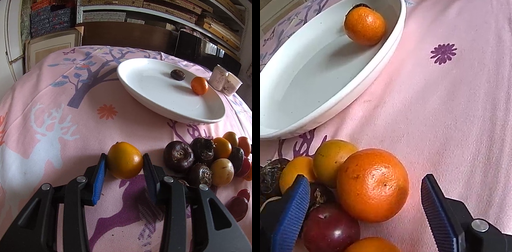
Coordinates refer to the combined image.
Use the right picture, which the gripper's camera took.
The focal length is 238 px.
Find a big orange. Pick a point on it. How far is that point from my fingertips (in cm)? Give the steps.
Where the fingertips would meet: pixel (368, 184), depth ~ 12.9 cm
Big orange: pixel (372, 184), depth ~ 12.7 cm
Ahead = object depth - fingertip depth = 12.7 - 12.9 = -0.2 cm
Right of the fingertips ~ 0.3 cm
Down from the fingertips ~ -0.1 cm
Distance = sqrt(ahead**2 + right**2 + down**2) = sqrt((-0.2)**2 + 0.3**2 + (-0.1)**2) = 0.4 cm
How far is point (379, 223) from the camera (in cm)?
14.8
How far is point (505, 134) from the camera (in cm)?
13.0
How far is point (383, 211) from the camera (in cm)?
12.7
